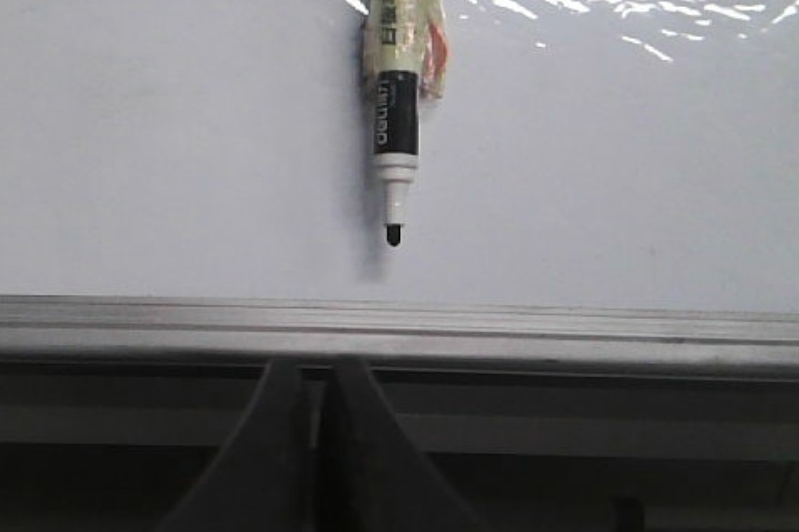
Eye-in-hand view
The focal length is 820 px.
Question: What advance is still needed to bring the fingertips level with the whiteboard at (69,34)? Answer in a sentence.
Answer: The axial distance from the jaws to the whiteboard at (69,34) is 20.3 centimeters.

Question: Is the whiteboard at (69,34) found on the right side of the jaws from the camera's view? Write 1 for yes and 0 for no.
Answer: 0

